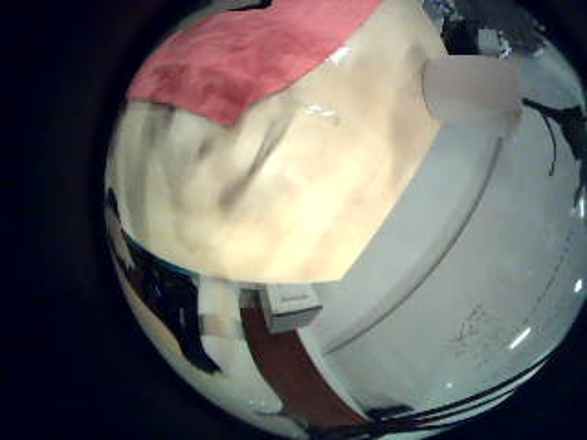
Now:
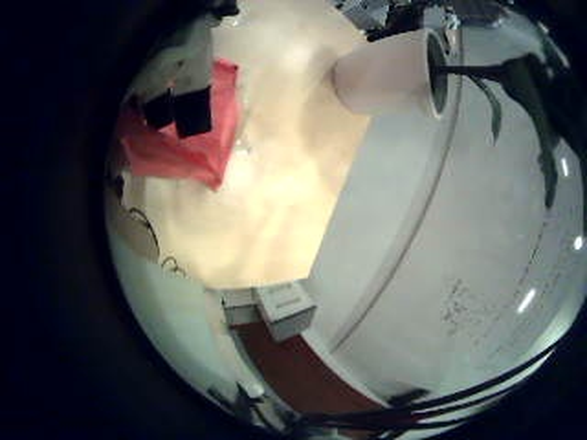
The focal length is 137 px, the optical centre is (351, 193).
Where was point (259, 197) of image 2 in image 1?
[330, 179]
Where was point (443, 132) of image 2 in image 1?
[488, 154]
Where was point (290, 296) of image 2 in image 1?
[298, 291]
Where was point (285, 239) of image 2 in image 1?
[337, 234]
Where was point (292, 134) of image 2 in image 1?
[381, 119]
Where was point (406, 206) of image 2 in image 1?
[443, 221]
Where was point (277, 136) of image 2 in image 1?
[368, 116]
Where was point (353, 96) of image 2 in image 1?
[443, 99]
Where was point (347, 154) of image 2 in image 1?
[417, 156]
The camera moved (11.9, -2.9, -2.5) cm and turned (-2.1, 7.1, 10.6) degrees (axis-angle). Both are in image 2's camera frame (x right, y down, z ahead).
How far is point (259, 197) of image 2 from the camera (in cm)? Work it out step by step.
In image 1: (330, 179)
Lens distortion: too large to triangulate
Depth ≈ 24.6 cm
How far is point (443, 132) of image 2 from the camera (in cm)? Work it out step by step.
In image 1: (488, 154)
Lens distortion: too large to triangulate
Depth ≈ 63.5 cm
